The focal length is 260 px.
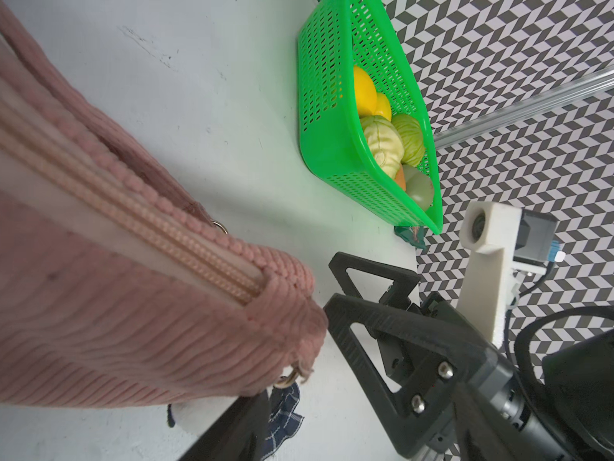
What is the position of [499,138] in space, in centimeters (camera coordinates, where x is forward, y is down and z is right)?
(67.7, -24.2, 54.2)

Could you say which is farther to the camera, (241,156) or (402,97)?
(402,97)

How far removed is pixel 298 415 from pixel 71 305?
0.252 meters

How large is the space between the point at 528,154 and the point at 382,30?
53.0 cm

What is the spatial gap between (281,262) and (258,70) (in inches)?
11.03

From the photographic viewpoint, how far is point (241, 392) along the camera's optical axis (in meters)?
0.087

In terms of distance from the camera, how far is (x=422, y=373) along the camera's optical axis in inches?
4.95

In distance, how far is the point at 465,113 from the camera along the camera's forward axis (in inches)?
27.24

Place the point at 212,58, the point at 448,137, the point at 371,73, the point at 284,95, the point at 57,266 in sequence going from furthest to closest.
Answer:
the point at 448,137 > the point at 371,73 > the point at 284,95 > the point at 212,58 > the point at 57,266

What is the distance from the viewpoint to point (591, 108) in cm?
54.5

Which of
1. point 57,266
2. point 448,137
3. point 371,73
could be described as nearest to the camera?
point 57,266

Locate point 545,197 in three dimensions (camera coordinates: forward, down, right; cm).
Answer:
(58.0, -7.9, 59.5)

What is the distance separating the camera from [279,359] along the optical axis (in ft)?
0.287

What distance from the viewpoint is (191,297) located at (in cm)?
8.2

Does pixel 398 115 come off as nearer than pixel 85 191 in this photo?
No

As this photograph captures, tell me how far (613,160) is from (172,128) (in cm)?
83.6

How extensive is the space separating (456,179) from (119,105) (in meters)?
0.799

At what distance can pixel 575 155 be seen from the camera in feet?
1.813

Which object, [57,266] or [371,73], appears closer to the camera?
[57,266]

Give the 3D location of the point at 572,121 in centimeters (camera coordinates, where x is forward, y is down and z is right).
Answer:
(56.8, -25.2, 64.9)

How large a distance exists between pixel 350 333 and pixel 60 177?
125mm

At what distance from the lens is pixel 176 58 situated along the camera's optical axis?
230 millimetres

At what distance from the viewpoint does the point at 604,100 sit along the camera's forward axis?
530 millimetres
